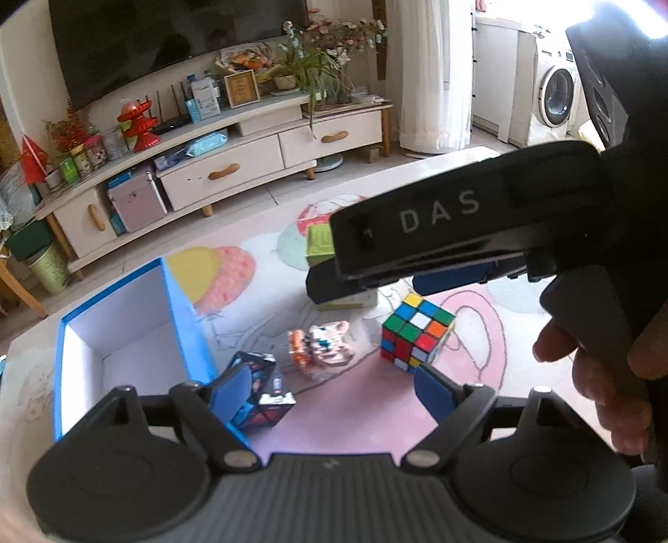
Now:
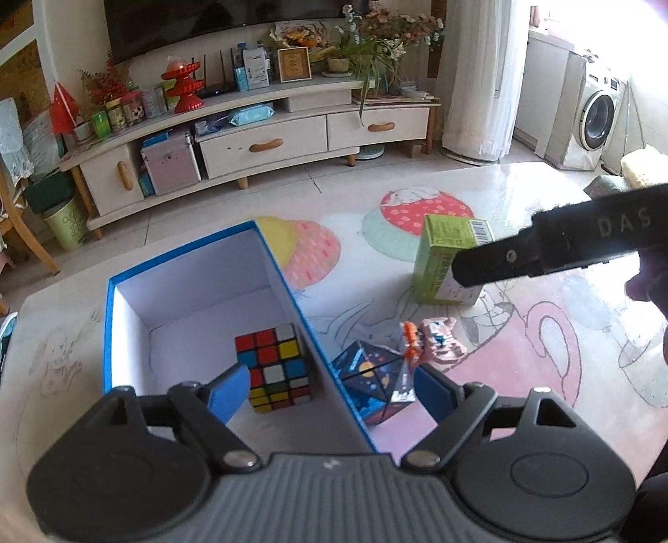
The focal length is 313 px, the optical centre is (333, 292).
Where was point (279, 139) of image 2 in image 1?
[235, 163]
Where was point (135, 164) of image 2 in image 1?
[105, 205]
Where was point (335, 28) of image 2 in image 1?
[279, 46]
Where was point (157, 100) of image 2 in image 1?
[117, 142]
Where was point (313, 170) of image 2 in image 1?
[274, 189]
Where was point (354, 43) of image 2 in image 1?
[298, 58]
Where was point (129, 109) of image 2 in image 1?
[92, 153]
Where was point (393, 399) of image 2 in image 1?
[263, 402]
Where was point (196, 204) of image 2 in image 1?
[167, 237]
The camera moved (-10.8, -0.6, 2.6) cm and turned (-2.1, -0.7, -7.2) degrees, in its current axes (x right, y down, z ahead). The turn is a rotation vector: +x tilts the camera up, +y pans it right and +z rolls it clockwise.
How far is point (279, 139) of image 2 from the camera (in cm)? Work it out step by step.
Match in image 1: (235, 163)
Lens distortion: too large to triangulate
Estimated depth ≈ 120.6 cm
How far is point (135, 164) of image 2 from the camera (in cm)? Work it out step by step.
Match in image 1: (105, 205)
Lens distortion: too large to triangulate
Estimated depth ≈ 106.3 cm
